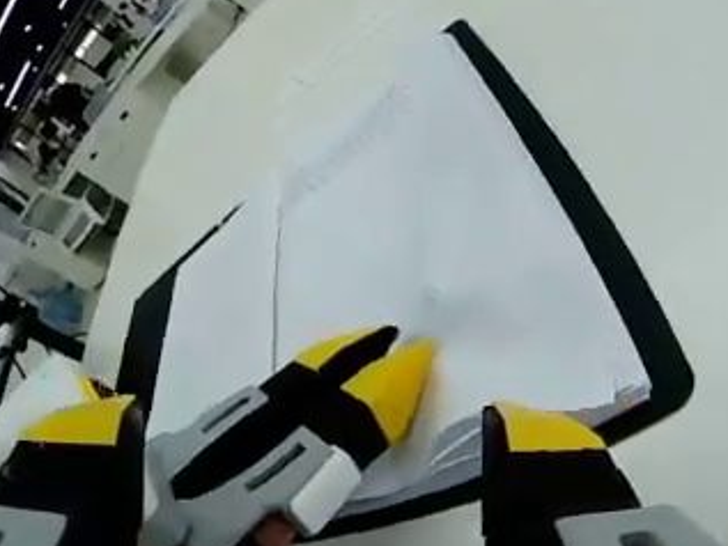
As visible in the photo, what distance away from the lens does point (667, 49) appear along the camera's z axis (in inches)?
7.69

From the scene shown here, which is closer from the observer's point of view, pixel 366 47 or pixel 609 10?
pixel 609 10

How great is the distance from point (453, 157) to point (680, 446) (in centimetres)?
19.3

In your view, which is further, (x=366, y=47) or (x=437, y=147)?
(x=366, y=47)

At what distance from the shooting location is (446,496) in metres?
0.185

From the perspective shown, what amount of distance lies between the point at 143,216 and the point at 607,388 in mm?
748

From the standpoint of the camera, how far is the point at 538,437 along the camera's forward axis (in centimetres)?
13.8

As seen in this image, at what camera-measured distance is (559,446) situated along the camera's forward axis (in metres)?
0.131

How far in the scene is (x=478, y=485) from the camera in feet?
0.586

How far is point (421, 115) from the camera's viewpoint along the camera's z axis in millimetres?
307

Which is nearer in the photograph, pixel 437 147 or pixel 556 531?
pixel 556 531

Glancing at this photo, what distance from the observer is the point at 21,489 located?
9.0cm

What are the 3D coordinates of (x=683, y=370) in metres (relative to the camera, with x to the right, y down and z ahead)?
(0.112, 0.038, 0.142)

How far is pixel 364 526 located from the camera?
203mm

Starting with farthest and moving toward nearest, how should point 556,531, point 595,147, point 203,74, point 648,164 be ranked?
1. point 203,74
2. point 595,147
3. point 648,164
4. point 556,531

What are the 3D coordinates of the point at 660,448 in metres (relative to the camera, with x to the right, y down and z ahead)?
(0.102, 0.063, 0.137)

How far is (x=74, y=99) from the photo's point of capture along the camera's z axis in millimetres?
4048

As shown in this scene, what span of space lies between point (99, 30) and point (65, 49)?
0.506m

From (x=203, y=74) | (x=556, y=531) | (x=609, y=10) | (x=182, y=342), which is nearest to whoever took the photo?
(x=556, y=531)

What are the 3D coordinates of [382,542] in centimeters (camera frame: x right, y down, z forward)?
(1.1, 12.1, 19.3)

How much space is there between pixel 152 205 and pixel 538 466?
0.738 metres

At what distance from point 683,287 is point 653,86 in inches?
4.19

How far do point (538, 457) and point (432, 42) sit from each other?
1.055 ft
